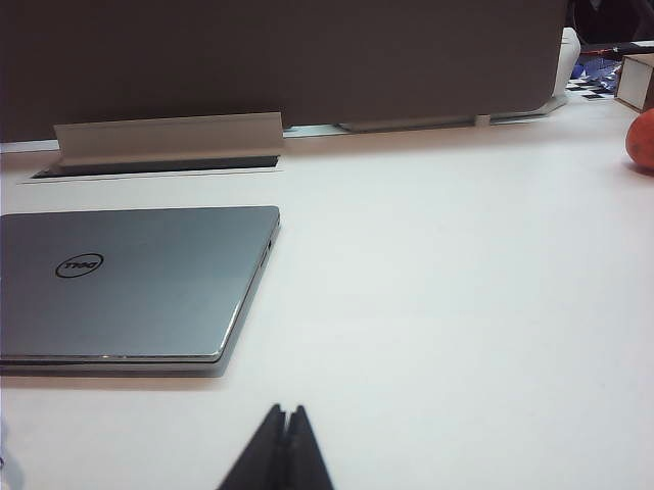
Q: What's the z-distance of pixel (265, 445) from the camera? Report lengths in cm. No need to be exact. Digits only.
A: 9
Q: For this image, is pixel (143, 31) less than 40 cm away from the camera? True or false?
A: false
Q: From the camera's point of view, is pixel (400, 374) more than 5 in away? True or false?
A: true
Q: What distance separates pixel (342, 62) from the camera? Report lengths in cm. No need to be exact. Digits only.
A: 70
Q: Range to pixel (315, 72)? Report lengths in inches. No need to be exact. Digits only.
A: 28
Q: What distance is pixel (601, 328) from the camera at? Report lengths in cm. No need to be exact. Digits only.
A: 33
